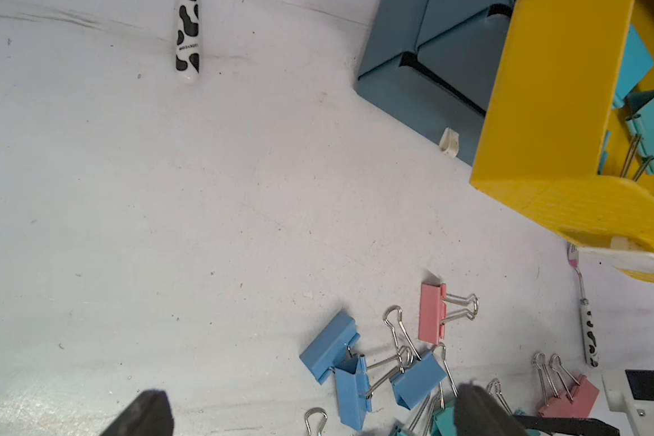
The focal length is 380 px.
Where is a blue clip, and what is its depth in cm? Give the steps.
Position in the image: (337, 337)
Edge pixels: (310, 371), (354, 321)
Apparent size = sqrt((354 - 310)**2 + (371 - 321)**2) = 67 px
Actual size ~ 5.1 cm
Distance from the camera = focal length * actual size / apparent size = 380 * 5.1 / 67 = 28.9 cm
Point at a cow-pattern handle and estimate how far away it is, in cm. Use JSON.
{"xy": [188, 50], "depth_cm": 26.1}
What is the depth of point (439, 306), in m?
0.358
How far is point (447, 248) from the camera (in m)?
0.389
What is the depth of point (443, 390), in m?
0.372
